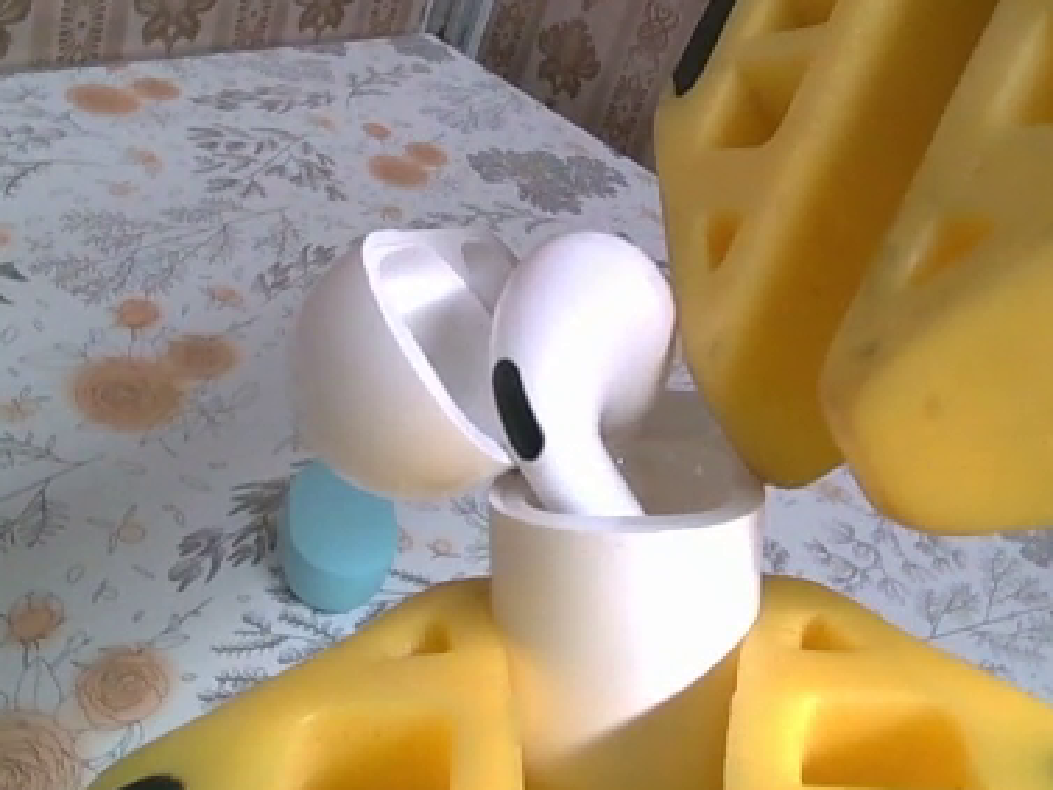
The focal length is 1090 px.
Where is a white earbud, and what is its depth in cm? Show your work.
Pixel: (582, 316)
Endpoints: (492, 362), (662, 383)
Apparent span = sqrt((662 - 492)**2 + (383 - 362)**2) = 171 px
Actual span ~ 1.4 cm
Distance from the camera = focal length * actual span / apparent span = 1090 * 1.4 / 171 = 8.9 cm
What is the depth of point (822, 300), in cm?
8.9
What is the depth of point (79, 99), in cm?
64.2
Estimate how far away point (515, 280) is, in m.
0.09
